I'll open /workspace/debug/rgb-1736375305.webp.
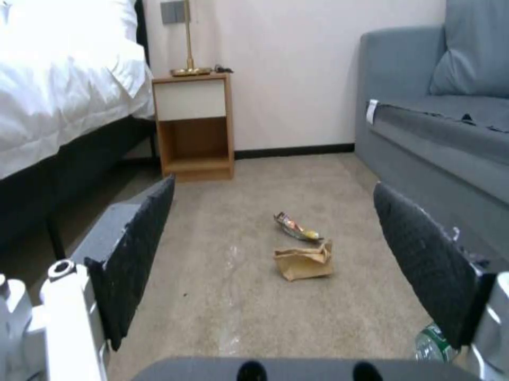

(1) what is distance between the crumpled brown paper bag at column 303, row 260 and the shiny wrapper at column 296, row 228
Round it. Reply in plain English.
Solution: Close to 21 centimetres.
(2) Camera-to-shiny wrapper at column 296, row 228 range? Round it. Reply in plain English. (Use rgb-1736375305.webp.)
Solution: Looks like 100 centimetres.
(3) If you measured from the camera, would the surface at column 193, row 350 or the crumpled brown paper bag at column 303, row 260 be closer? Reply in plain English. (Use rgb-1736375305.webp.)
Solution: Looks like the surface at column 193, row 350.
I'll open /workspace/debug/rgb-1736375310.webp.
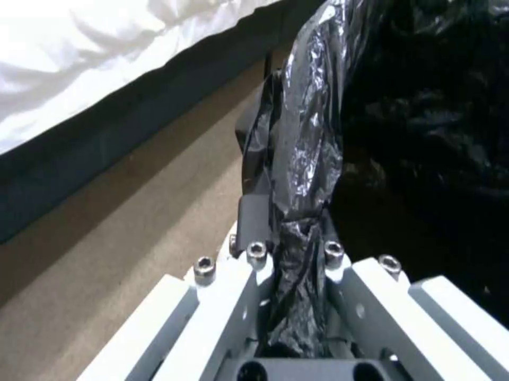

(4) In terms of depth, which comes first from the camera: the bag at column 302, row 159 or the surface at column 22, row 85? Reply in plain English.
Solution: The bag at column 302, row 159 is closer to the camera.
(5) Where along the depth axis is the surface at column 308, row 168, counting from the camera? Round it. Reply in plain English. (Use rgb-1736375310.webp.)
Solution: 11 centimetres or so.
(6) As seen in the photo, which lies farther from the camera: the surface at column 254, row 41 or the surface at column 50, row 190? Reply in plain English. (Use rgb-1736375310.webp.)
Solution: The surface at column 254, row 41 is deeper.
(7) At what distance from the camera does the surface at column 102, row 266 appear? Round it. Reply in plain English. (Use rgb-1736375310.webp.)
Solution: The camera is 54 centimetres from the surface at column 102, row 266.
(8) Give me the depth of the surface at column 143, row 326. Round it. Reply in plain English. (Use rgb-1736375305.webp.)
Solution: The camera is 67 centimetres from the surface at column 143, row 326.
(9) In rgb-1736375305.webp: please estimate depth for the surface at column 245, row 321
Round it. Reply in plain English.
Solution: 67 centimetres from the camera.
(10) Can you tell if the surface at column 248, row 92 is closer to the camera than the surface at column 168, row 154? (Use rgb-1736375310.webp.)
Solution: no
